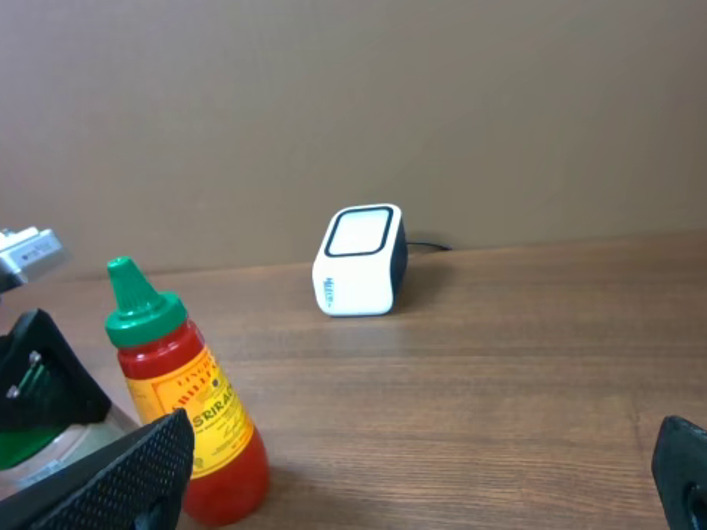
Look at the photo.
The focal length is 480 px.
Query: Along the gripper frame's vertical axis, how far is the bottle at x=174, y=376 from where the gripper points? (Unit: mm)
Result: 95 mm down.
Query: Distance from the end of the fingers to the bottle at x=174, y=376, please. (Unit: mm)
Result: ~220 mm.
